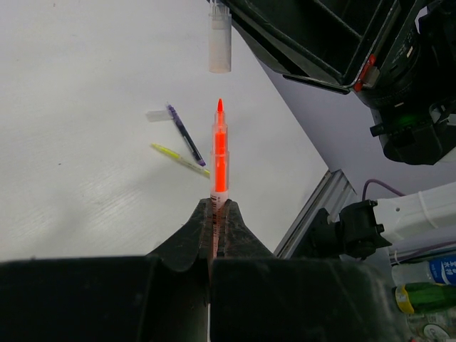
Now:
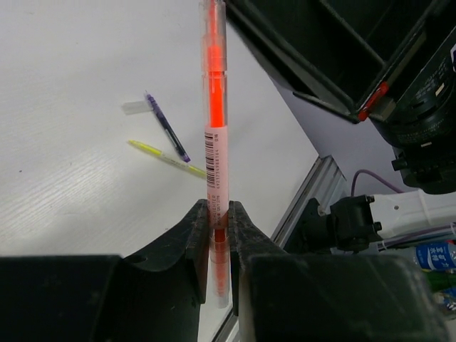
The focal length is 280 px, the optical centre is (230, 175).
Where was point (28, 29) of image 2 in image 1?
[71, 48]
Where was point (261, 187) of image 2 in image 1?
[272, 194]
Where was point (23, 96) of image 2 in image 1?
[65, 102]
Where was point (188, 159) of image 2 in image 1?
[203, 164]
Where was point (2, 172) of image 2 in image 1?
[45, 163]
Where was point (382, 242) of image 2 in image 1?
[394, 257]
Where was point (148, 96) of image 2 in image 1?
[169, 106]
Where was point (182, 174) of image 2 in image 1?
[198, 177]
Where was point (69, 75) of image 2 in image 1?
[102, 86]
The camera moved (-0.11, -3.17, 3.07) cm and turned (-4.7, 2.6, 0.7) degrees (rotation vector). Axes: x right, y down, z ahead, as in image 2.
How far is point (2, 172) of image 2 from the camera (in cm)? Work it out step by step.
In image 1: (45, 163)
Lens distortion: small
Without the rotation = (45, 163) rotated by (4.7, -2.6, -0.7) degrees = (25, 142)
Shift in y = 142 - 172 = -30 px
Pixels from centre = 142 - 175 = -33 px
Depth = (focal length * move down - pixels from centre * move ahead) / shift = (280 * (-3.17) - (-33) * 3.07) / (-30) = (-887.6 - (-101.31)) / (-30) = -786.29 / (-30) = 26.2 cm
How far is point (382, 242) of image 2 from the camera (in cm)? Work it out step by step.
In image 1: (394, 257)
Lens distortion: small
Without the rotation = (394, 257) rotated by (4.7, -2.6, -0.7) degrees = (375, 229)
Shift in y = 229 - 242 = -13 px
Pixels from centre = 229 - 175 = 54 px
Depth = (focal length * move down - pixels from centre * move ahead) / shift = (280 * (-3.17) - 54 * 3.07) / (-13) = (-887.6 - 165.78) / (-13) = -1053.38 / (-13) = 81.0 cm
